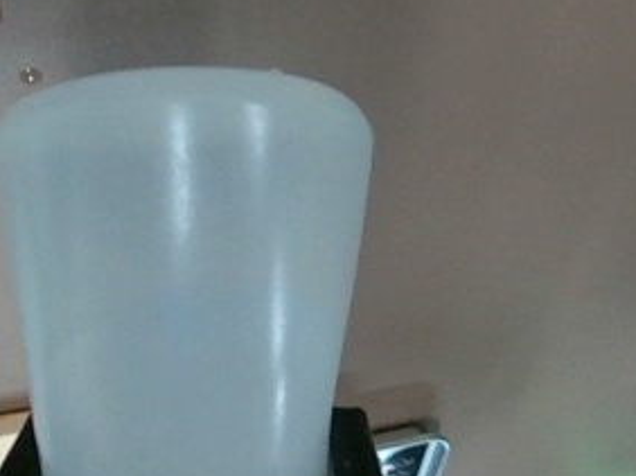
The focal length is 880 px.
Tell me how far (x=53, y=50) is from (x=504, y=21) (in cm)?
20.6

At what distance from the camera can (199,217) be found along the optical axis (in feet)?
0.42

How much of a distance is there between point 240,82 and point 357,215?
0.115ft

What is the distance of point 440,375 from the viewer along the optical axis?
613 mm

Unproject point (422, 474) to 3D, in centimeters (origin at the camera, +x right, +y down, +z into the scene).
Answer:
(7.3, 16.7, 65.5)

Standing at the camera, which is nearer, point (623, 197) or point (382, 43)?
point (382, 43)

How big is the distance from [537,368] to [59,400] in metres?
0.55

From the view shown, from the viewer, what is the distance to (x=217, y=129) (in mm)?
129

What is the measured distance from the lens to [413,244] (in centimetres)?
50.2

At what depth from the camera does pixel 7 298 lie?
1.419 ft

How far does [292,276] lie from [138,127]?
0.111ft

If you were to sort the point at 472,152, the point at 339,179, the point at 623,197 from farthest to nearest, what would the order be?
the point at 623,197
the point at 472,152
the point at 339,179

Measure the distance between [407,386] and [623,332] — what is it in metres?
0.17

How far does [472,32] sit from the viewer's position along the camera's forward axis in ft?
1.32

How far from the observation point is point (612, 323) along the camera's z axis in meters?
0.64

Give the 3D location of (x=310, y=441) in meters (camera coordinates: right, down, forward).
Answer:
(-0.002, 0.032, 0.145)

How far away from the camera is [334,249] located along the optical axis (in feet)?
0.48

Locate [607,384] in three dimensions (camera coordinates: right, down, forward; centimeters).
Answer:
(22.0, 11.0, 70.2)

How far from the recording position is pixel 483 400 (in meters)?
0.66

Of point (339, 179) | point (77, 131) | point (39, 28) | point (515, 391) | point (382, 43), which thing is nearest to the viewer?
point (77, 131)

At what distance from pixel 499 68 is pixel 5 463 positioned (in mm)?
339

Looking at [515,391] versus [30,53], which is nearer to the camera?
[30,53]

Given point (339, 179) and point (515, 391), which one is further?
point (515, 391)
